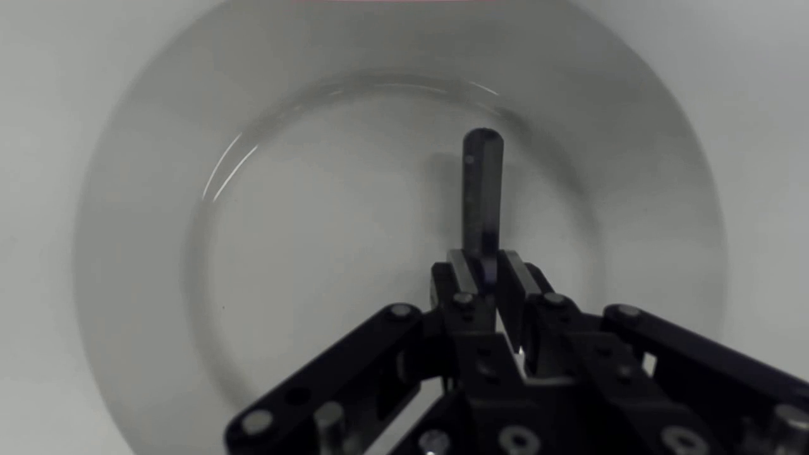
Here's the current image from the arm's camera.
Check the length of the dark handle seen at (483, 189). Round it.
0.05 m.
Please report the distance between the lens and the dark handle seen at (483, 189). Round it.
0.17 m.
How far off is the round white plate seen at (142, 227) from whoever took this picture? Round it.
0.18 m.
Check whether the dark handle seen at (483, 189) measures more than 0.03 m from side to side. Answer yes or no.
No.
